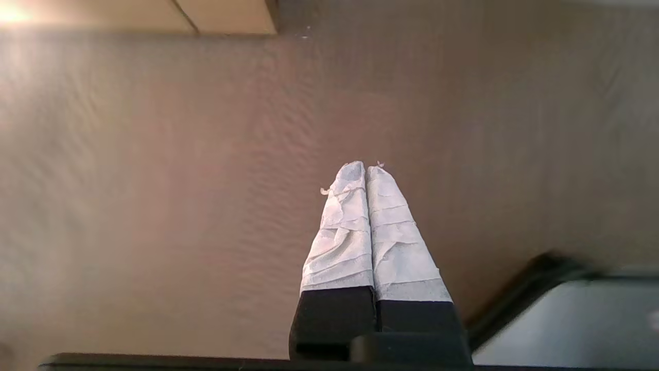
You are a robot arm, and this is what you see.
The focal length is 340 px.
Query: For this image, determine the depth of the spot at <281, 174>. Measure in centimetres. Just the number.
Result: 66.6
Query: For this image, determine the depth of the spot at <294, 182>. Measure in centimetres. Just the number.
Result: 66.4
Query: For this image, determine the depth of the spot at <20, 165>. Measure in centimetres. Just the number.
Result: 68.8
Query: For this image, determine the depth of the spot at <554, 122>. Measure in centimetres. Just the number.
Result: 65.7
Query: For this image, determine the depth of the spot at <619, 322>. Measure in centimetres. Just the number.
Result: 35.7
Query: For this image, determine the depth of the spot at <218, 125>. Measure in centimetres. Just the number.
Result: 67.8
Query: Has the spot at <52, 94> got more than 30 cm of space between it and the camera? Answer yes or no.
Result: Yes
